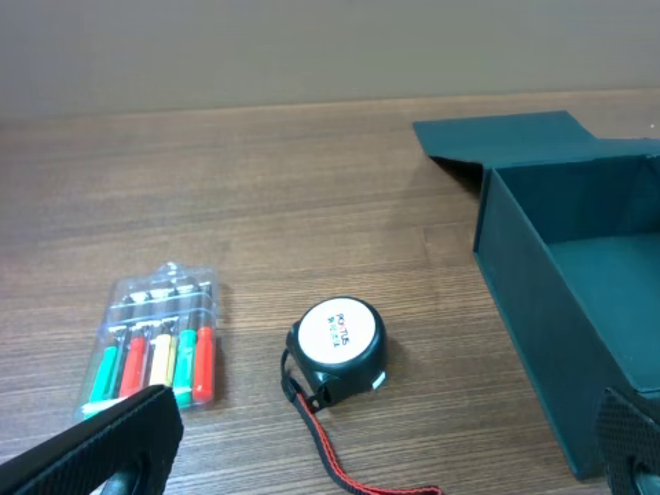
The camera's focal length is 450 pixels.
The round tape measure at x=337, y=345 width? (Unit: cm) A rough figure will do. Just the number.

5

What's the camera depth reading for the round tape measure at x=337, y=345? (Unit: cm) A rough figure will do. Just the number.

25

